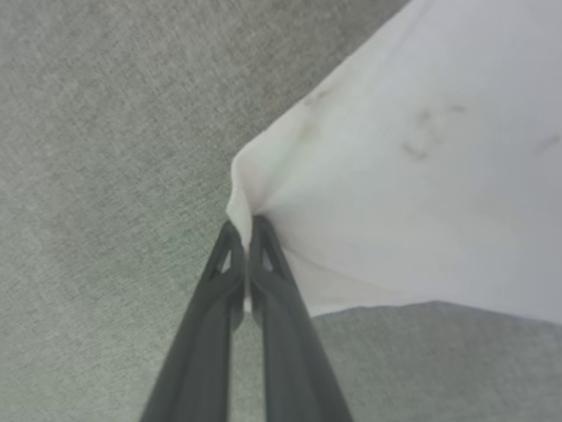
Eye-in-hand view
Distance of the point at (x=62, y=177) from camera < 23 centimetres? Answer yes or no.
yes
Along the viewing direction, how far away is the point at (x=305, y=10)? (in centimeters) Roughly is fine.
8
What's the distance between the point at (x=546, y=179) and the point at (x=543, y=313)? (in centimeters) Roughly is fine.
4
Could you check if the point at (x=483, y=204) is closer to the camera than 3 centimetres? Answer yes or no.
no
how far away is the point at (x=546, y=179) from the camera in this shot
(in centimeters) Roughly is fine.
8
